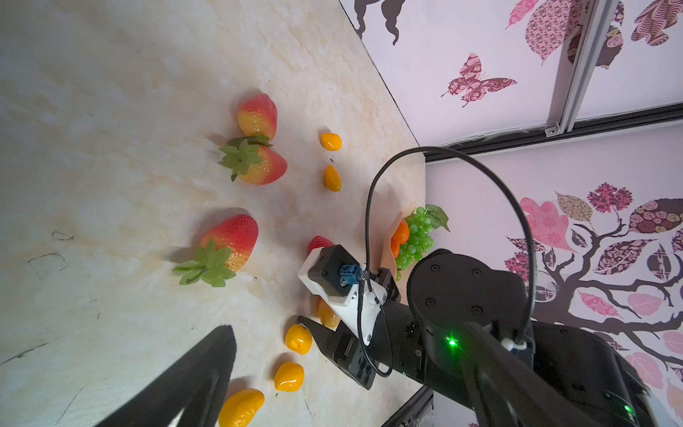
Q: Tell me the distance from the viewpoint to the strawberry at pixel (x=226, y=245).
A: 19.2 cm
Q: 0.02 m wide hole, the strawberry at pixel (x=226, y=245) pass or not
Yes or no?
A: No
